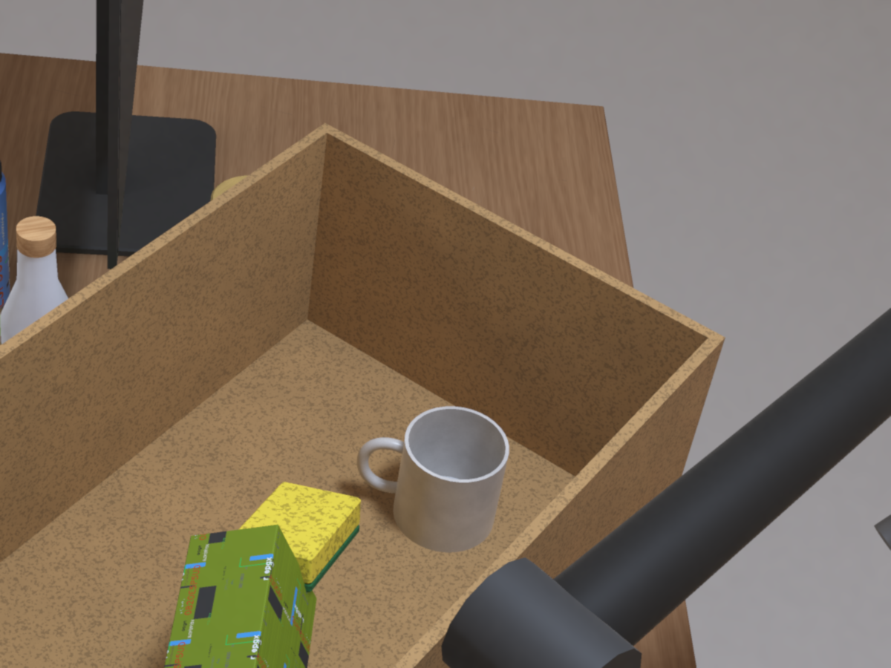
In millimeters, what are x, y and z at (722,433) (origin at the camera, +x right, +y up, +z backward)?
(461, -166, -3049)

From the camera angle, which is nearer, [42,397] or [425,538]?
[42,397]

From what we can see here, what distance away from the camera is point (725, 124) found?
3.725 meters

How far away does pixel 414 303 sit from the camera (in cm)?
161.9

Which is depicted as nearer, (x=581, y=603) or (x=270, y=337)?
(x=581, y=603)

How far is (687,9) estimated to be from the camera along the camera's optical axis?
403.7 centimetres

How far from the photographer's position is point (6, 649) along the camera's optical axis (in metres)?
1.397

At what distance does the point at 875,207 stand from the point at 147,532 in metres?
2.381

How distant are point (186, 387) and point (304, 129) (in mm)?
454

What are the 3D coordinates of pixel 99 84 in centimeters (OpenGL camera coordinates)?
(-32.5, 23.4, -171.6)

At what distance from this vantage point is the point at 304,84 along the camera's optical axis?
200.3 centimetres

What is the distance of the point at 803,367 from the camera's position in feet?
10.500

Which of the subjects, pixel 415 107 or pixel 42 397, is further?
pixel 415 107

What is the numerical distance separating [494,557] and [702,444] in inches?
60.72

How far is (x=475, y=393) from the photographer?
1632 mm

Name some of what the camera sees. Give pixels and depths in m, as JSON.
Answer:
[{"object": "mug", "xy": [437, 498], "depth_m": 1.485}]

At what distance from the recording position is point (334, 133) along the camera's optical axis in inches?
61.95

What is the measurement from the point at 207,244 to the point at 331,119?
50.2cm
